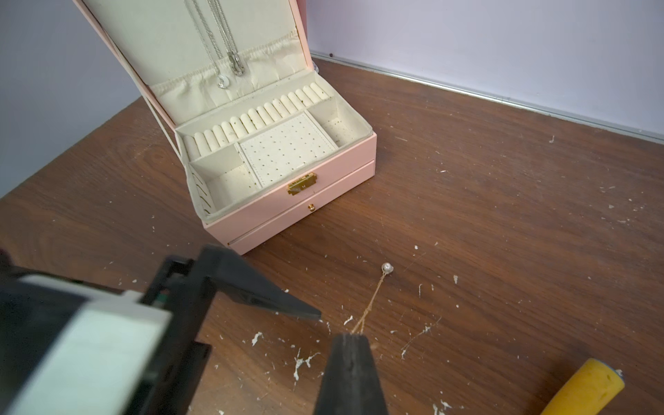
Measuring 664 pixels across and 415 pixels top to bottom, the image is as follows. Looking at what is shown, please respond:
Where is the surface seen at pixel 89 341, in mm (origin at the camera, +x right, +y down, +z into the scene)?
(-73, 37, 68)

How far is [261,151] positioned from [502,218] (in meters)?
0.361

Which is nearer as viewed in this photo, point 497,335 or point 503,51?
point 497,335

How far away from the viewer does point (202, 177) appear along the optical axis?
328 millimetres

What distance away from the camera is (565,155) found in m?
0.397

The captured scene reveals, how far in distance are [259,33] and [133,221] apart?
1.084 feet

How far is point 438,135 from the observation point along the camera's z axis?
0.431 metres

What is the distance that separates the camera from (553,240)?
1.054 feet

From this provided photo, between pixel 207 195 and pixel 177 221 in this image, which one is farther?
pixel 177 221

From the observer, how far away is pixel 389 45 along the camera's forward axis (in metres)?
0.474

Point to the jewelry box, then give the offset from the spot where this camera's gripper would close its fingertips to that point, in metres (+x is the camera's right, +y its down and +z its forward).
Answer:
(273, 214), offset (-0.085, -0.043, 0.211)

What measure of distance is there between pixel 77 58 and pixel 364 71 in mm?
597

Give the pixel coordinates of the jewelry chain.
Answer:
(372, 299)

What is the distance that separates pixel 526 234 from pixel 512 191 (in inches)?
2.80

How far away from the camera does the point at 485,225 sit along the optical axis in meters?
0.336

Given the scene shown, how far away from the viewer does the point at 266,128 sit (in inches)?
13.79

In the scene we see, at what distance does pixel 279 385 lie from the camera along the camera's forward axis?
247mm

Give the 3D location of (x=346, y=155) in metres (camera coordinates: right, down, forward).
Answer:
(0.011, -0.064, 0.308)

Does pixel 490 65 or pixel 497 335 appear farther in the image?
pixel 490 65

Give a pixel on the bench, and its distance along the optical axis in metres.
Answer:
(502, 215), 0.343 metres
